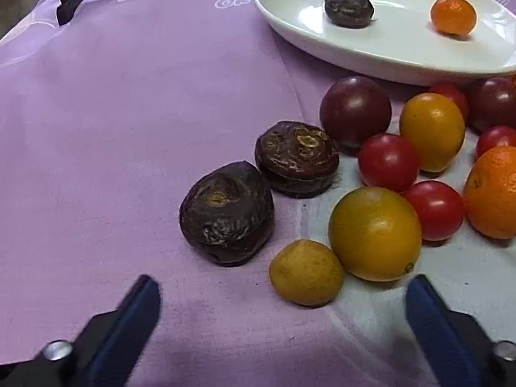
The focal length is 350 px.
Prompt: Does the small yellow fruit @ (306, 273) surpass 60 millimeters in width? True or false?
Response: False.

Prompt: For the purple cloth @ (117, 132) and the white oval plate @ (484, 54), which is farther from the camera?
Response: The white oval plate.

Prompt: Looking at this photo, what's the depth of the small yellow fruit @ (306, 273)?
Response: Roughly 125 millimeters.

